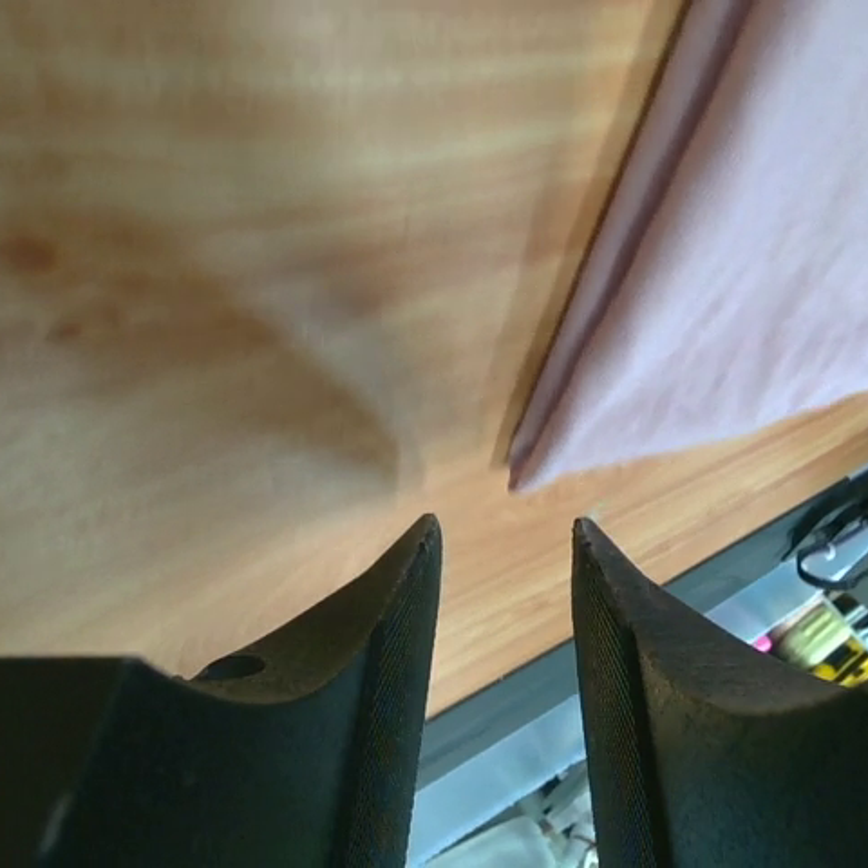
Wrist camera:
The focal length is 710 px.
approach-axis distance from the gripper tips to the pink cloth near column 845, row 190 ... 46mm.
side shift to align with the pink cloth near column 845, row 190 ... Right 67mm.
